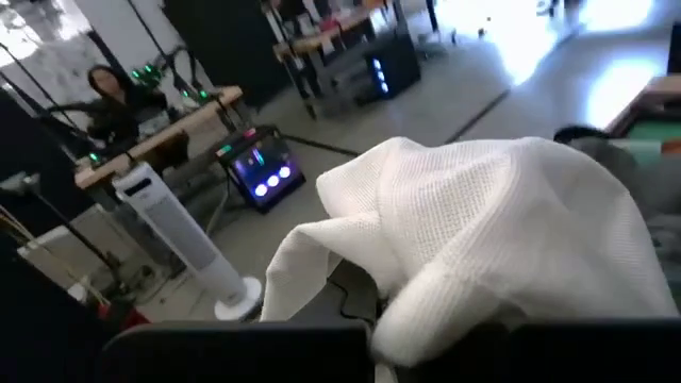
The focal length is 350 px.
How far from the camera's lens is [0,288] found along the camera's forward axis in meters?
1.199

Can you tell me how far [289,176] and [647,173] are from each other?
251.1 cm

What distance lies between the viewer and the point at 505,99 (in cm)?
263.4

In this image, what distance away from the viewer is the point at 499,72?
3.047m

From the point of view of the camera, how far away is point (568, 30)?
10.496ft

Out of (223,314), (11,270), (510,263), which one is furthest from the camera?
(223,314)

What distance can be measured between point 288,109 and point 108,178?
2.683 m

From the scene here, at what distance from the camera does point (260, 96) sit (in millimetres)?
4472

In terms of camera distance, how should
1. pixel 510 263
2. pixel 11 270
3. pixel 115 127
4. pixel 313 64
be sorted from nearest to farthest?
1. pixel 510 263
2. pixel 11 270
3. pixel 115 127
4. pixel 313 64

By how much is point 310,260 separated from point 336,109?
11.829ft

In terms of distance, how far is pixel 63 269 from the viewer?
2.475m

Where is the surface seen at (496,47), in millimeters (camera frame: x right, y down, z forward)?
(1582, -1530, 3545)

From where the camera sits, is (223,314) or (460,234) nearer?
(460,234)

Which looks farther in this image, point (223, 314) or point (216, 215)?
point (216, 215)

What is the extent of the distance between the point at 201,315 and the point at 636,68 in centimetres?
323.2

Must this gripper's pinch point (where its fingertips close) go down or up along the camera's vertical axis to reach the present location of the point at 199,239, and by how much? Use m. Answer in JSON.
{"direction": "down", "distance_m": 0.208}

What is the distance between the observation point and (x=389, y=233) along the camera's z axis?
0.265 feet

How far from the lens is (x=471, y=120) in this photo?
2.579 meters

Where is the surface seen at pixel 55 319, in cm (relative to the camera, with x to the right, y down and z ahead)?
(-112.0, 48.6, 132.5)

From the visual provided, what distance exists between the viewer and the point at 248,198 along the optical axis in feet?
8.660

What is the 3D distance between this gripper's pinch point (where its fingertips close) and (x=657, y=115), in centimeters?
77.8

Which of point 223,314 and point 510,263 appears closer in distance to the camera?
point 510,263

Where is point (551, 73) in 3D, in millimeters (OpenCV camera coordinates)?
(1633, -950, 2680)

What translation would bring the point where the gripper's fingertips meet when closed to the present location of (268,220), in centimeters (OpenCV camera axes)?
(-56.8, 17.3, 245.3)

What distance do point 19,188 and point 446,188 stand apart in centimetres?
300.1

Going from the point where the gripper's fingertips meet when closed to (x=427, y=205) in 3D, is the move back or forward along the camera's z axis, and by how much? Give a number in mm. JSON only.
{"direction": "back", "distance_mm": 31}

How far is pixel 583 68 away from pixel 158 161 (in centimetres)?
320.3
